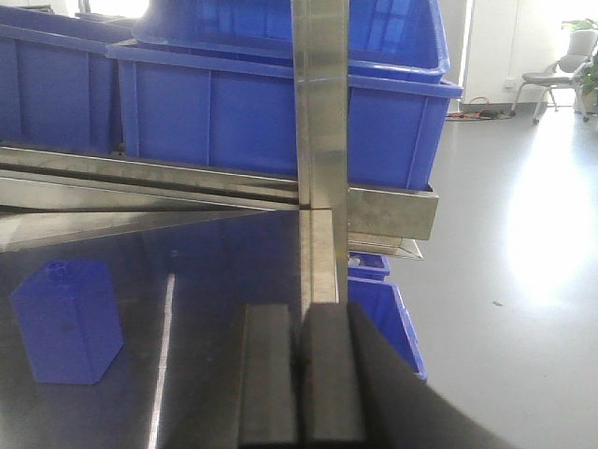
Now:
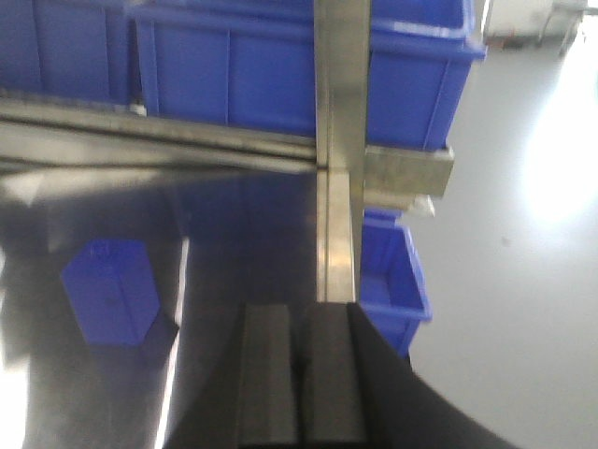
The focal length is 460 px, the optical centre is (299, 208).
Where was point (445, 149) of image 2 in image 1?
[428, 188]
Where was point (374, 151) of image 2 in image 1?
[357, 188]
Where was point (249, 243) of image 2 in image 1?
[227, 277]
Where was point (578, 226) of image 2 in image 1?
[569, 283]
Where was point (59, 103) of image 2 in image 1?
[36, 148]
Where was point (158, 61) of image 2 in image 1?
[139, 104]
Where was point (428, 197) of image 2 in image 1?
[414, 242]
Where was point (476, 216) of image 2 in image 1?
[466, 275]
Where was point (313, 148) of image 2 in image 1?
[295, 189]
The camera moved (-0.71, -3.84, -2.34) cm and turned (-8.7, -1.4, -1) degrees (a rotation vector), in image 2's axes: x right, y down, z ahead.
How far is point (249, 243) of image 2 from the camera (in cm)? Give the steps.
Match in image 1: (227, 277)
Lens distortion: small
With the camera's turn undone = (227, 277) rotated by (8.7, 1.4, 1) degrees = (239, 205)
Parallax in y = 205 - 243 = -38 px
Pixels from centre = 205 - 208 = -3 px
Depth = (focal length * move down - pixels from centre * move ahead) / parallax = (460 * (-3.84) - (-3) * (-2.34)) / (-38) = (-1766.4 - 7.02) / (-38) = -1773.42 / (-38) = 46.7 cm
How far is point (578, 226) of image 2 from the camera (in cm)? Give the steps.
Match in image 1: (569, 283)
Lens distortion: small
With the camera's turn undone = (569, 283) rotated by (8.7, 1.4, 1) degrees = (580, 218)
Parallax in y = 218 - 226 = -8 px, too small to triangulate
Estimated depth: about 193.4 cm
